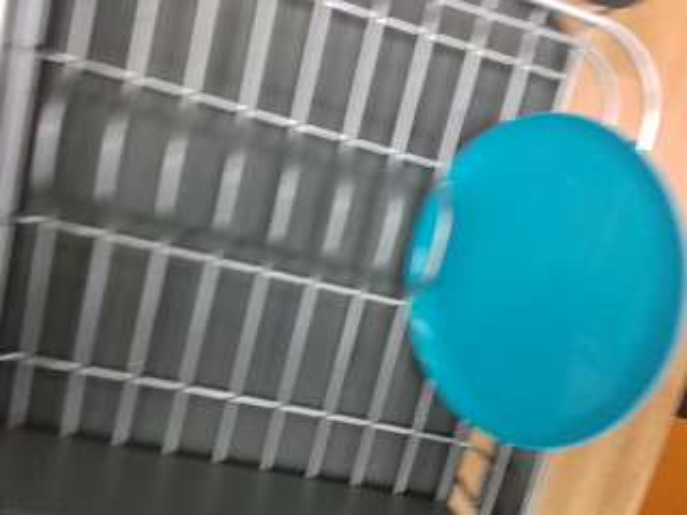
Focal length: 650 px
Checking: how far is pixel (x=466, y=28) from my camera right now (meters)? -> 0.406 meters
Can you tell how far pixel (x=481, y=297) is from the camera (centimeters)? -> 38.5 centimeters
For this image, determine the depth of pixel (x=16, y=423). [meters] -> 0.394 meters
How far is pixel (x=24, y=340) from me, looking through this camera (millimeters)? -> 390 millimeters
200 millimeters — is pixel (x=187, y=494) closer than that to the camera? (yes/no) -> no
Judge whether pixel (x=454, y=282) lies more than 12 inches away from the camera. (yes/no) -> yes
